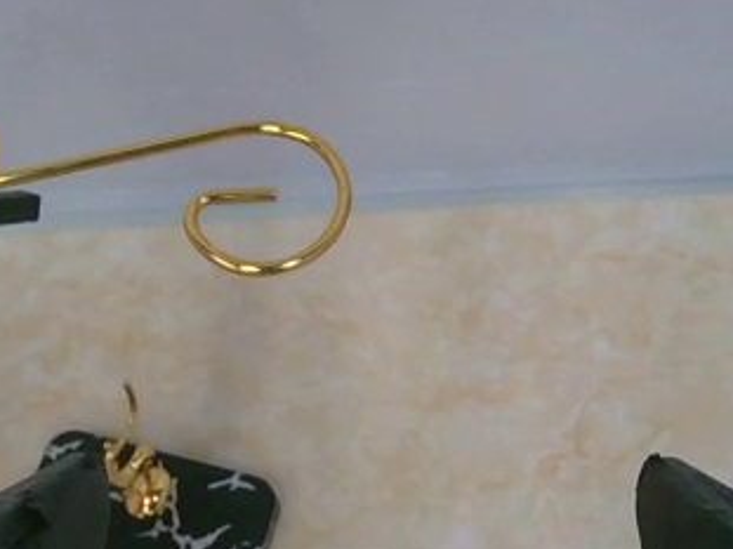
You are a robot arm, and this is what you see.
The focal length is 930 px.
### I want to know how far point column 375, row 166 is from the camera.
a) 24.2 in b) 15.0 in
a)

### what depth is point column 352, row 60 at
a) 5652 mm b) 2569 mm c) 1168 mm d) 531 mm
d)

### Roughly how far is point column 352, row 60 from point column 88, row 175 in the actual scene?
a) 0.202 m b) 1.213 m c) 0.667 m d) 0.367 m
a)

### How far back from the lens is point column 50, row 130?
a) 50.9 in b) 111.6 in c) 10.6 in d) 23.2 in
d)

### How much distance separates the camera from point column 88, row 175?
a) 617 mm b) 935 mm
a)

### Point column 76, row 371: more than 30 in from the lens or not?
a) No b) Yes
a)

